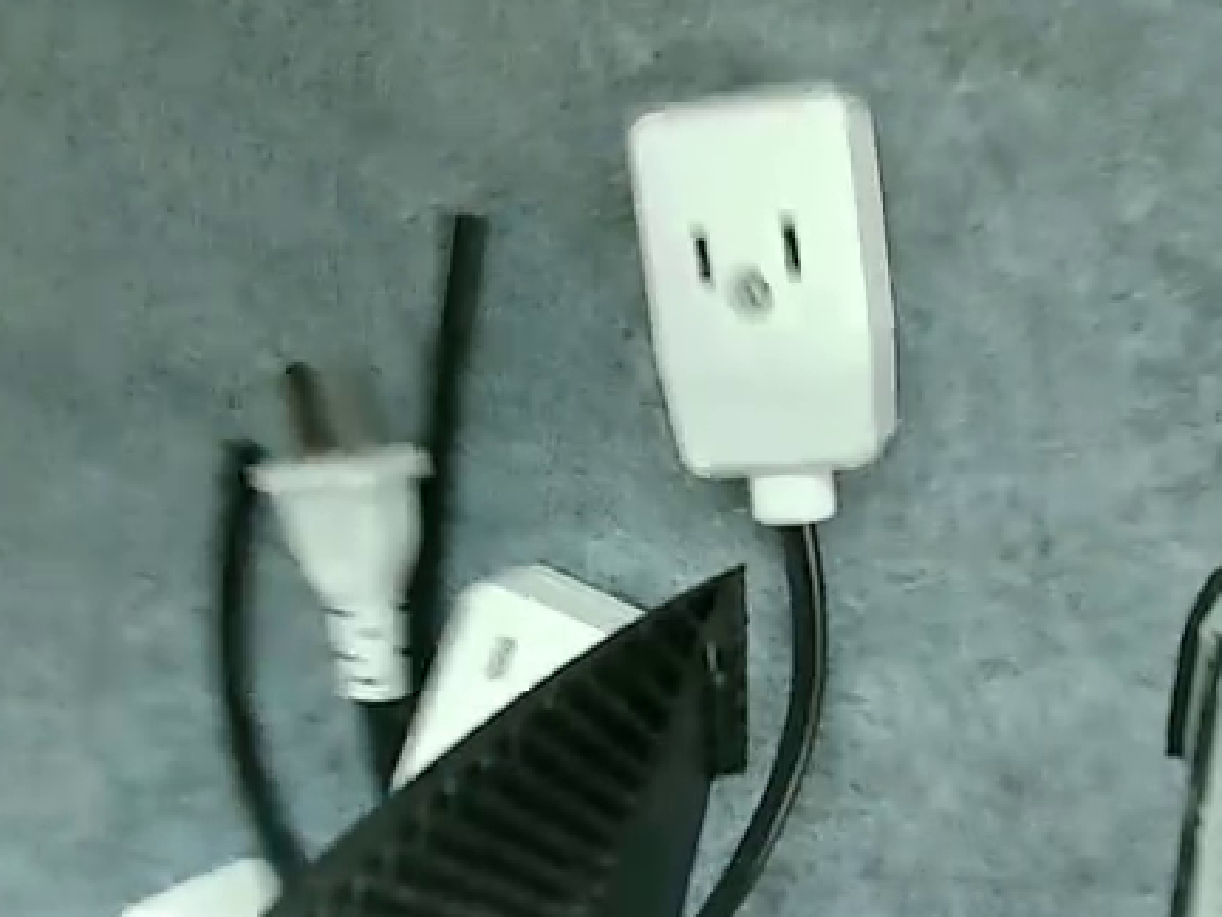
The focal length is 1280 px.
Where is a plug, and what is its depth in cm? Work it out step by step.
Location: (753, 185)
Opposite edges: (746, 95), (794, 525)
Size in pixels = sqrt((794 - 746)^2 + (525 - 95)^2) = 433 px
Real size: about 5.3 cm
Distance from the camera = focal length * real size / size in pixels = 1280 * 5.3 / 433 = 15.7 cm
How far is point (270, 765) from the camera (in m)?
0.194
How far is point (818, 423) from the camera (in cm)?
15.4
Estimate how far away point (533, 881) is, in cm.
9.0
